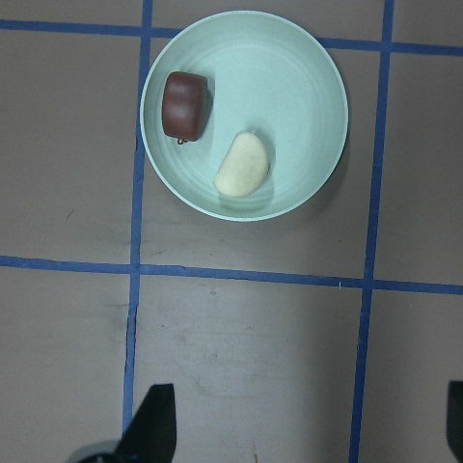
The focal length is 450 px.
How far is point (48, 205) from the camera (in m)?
0.461
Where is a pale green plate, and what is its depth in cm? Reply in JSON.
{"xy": [276, 87], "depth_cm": 44.9}
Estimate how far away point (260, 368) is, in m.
0.469
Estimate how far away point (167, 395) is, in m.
0.137
